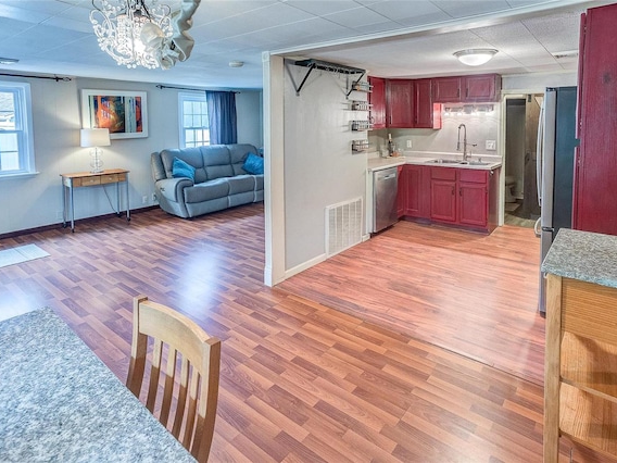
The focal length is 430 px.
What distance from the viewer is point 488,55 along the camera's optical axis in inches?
150

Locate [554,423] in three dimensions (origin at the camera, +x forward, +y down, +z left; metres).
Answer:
(1.50, 0.68, -0.88)

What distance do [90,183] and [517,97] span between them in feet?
21.6

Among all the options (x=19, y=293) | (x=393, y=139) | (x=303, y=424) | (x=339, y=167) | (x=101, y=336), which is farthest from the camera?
(x=393, y=139)

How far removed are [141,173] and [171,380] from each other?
660 centimetres

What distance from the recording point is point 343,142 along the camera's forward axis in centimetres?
477

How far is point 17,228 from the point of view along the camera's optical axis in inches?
233

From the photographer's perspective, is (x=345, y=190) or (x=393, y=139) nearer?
(x=345, y=190)

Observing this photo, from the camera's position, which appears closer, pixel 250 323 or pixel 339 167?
pixel 250 323

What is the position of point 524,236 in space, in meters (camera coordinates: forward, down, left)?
(5.48, 0.06, -2.81)

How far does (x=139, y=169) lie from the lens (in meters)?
7.18

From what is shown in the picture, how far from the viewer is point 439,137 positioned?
6.54 meters

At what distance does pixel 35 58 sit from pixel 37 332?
4.19 meters

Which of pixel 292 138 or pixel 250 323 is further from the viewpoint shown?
pixel 292 138

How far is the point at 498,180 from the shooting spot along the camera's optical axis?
587cm

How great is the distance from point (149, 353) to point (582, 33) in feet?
10.3

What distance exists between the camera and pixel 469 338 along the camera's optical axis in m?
2.91

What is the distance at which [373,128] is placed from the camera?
5553 mm

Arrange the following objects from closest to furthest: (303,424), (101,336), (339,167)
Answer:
(303,424) < (101,336) < (339,167)

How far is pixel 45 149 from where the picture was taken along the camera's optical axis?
604cm

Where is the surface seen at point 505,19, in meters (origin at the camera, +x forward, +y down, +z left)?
(2.50, -1.26, -1.17)

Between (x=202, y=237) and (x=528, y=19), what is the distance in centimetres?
444

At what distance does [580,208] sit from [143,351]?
2.18 meters
